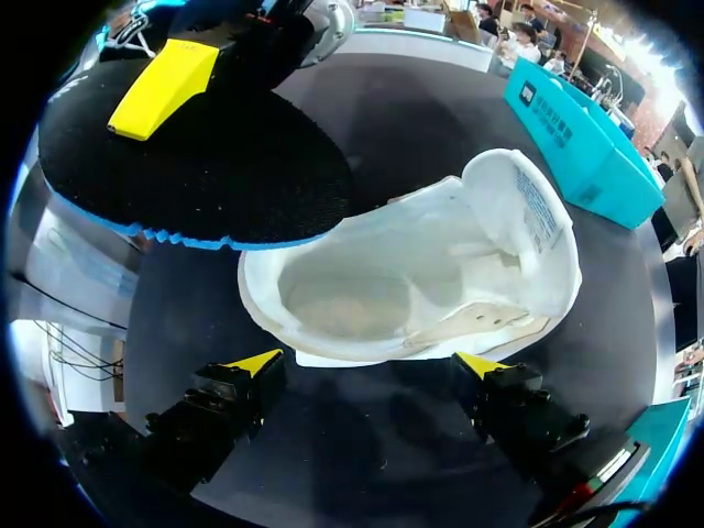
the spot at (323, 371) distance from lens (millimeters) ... 183
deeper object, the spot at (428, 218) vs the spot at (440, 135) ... spot at (440, 135)
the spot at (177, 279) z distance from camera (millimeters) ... 210
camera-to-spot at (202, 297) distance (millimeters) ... 204
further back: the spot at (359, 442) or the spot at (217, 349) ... spot at (217, 349)
